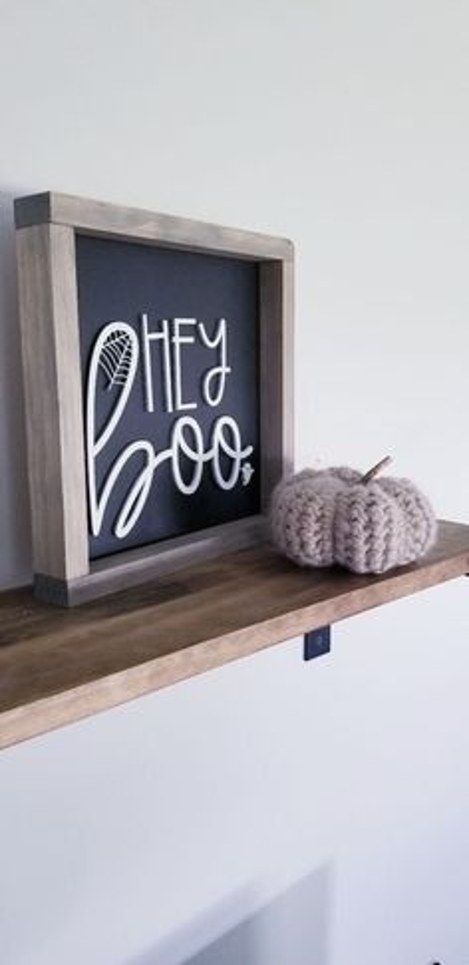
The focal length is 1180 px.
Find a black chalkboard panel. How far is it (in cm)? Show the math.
Location: (167, 390)
Edge pixels: (159, 247), (171, 534)
Span in the image = √((171 − 159)² + (534 − 247)²) = 287 px
Real span ≈ 22.8 cm
Depth = focal length × real span / span in the image = 1180 × 22.8 / 287 = 93.7 cm
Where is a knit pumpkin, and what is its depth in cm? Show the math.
Location: (350, 520)
Edge pixels: (271, 512), (436, 528)
Span in the image = √((436 − 271)² + (528 − 512)²) = 166 px
Real span ≈ 13.4 cm
Depth = focal length × real span / span in the image = 1180 × 13.4 / 166 = 95.3 cm
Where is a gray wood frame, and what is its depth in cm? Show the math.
Location: (66, 385)
Edge pixels: (106, 591), (142, 213)
Span in the image = √((142 − 106)² + (591 − 213)²) = 380 px
Real span ≈ 27.2 cm
Depth = focal length × real span / span in the image = 1180 × 27.2 / 380 = 84.5 cm
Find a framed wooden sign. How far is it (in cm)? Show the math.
Location: (148, 388)
Edge pixels: (140, 579), (152, 213)
Span in the image = √((152 − 140)² + (579 − 213)²) = 366 px
Real span ≈ 28.5 cm
Depth = focal length × real span / span in the image = 1180 × 28.5 / 366 = 91.9 cm
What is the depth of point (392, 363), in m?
1.268
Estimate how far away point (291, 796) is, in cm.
121.7
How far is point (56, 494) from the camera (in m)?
0.848
